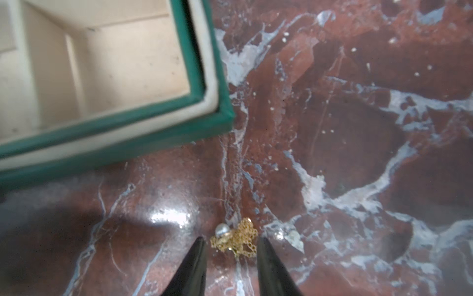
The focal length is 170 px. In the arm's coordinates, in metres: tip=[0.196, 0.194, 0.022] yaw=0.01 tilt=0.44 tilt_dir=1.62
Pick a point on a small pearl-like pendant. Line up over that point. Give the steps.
Small pearl-like pendant: pixel (221, 230)
Spot straight below the gripper: (232, 228)
Gap right in the picture ≈ -0.007 m
Gap up in the picture ≈ -0.001 m
Picture right, in the arm's axes = (cos(yaw), sin(yaw)) = (cos(0.01), sin(0.01)) = (1.000, 0.010)
Picture up, in the arm's axes = (-sin(yaw), cos(yaw)) = (-0.010, 1.000)
Move = gap right * picture right + gap up * picture up = -0.007 * (1.000, 0.010) + (-0.001) * (-0.010, 1.000) = (-0.007, -0.001) m
New position = tip + move = (0.196, 0.194) + (-0.007, -0.001) = (0.189, 0.193) m
Length of the move = sqrt((-0.007)^2 + (-0.001)^2) = 0.007 m
Lined up to begin with (within 0.02 m)? 0.007 < 0.02, so yes
